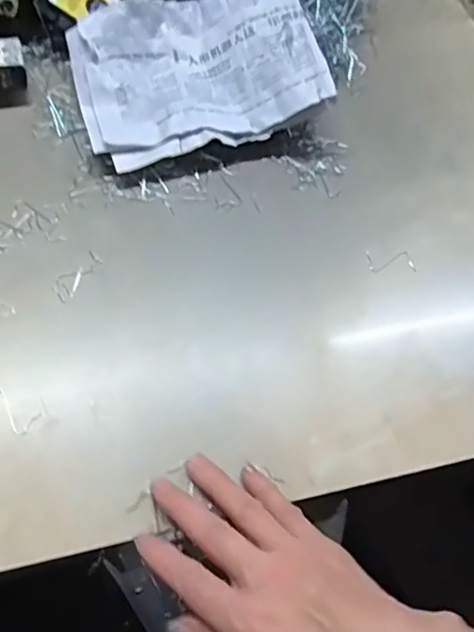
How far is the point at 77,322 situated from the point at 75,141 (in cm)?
16.4

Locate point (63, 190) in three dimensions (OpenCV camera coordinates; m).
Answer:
(-0.133, -0.096, 0.440)

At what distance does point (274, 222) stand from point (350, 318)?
3.82 inches

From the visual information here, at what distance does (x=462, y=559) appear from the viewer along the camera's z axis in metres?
0.897

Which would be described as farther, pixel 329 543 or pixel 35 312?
pixel 35 312

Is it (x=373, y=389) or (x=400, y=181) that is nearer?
(x=373, y=389)

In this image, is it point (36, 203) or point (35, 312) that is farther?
point (36, 203)

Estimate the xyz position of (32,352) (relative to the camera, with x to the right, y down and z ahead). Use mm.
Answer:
(-133, 24, 370)

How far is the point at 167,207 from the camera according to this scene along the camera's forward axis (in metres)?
0.441

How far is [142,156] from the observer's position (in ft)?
1.446

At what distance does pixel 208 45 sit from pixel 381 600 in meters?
0.437

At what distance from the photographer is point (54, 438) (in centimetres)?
34.4

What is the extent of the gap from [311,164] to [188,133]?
4.12 inches

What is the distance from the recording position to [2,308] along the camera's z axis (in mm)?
386

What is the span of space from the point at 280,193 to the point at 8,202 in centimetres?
20.8

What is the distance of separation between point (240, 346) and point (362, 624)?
18.6cm

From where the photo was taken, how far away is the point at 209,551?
0.297m

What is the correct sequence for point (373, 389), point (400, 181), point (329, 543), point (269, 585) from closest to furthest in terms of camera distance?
point (269, 585), point (329, 543), point (373, 389), point (400, 181)

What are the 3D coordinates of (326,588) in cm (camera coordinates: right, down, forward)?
(4.3, 13.0, 27.3)

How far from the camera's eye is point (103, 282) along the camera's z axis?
1.322 feet

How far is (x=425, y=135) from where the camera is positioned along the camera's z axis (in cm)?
50.7

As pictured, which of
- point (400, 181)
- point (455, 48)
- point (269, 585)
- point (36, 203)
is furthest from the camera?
point (455, 48)

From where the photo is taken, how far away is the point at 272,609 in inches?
10.31
